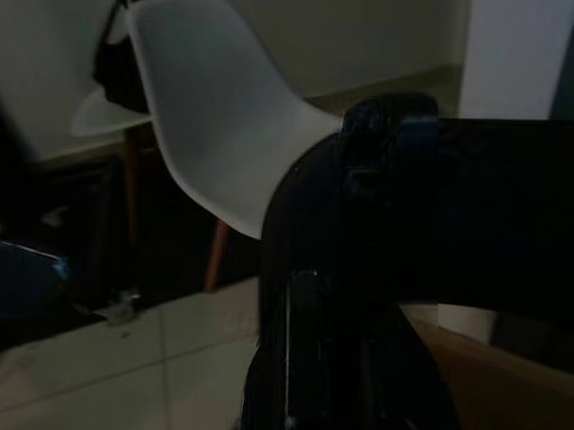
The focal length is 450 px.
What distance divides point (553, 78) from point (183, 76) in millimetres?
701

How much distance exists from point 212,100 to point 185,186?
0.22 meters

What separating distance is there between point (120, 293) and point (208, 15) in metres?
0.68

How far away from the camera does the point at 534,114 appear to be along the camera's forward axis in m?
0.43

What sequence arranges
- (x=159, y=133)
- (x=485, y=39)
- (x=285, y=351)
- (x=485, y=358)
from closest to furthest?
1. (x=285, y=351)
2. (x=485, y=358)
3. (x=485, y=39)
4. (x=159, y=133)

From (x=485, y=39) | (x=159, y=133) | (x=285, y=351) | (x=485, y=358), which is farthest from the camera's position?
(x=159, y=133)

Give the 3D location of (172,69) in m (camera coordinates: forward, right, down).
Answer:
(0.897, -0.227, -0.288)

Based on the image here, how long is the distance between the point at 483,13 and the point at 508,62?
64mm

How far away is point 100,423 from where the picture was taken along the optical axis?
914 millimetres

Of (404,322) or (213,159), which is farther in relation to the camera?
(213,159)

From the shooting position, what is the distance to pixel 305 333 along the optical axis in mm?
76

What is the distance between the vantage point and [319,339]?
7.5cm

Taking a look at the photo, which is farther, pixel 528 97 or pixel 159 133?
pixel 159 133

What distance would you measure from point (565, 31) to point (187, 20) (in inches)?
28.95

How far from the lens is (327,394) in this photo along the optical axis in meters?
0.07

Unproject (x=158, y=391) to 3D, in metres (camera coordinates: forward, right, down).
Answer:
(0.954, -0.270, 0.372)

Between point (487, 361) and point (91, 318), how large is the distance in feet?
3.49

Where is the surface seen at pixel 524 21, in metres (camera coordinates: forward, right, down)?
(0.415, 0.221, -0.180)

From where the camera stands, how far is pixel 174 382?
38.13 inches

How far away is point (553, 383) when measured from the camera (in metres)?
0.31

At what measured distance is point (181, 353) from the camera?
1.02 meters

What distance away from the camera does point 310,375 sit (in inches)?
2.70

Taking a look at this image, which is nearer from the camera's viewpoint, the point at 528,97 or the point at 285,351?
the point at 285,351
